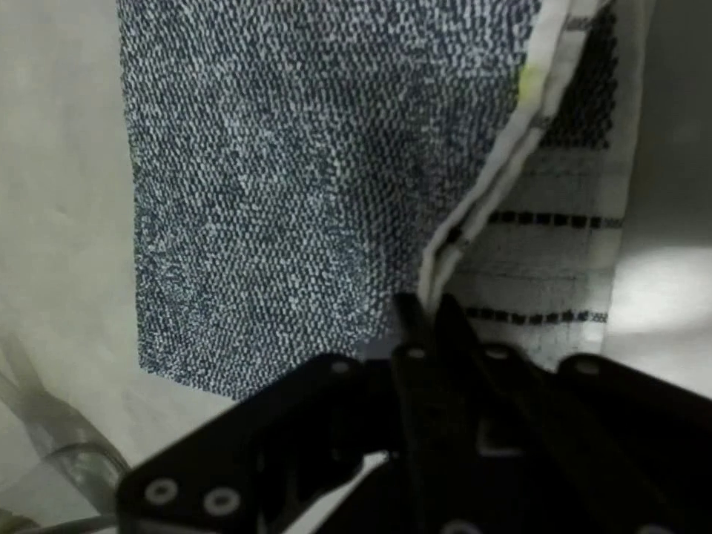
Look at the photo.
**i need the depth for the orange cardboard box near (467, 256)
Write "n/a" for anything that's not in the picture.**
n/a

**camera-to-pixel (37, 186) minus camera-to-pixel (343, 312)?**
Pixel (37, 186) is farther by 9.7 cm.

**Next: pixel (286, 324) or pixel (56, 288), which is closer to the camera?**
That's pixel (286, 324).

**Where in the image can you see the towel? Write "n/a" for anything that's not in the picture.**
(285, 200)

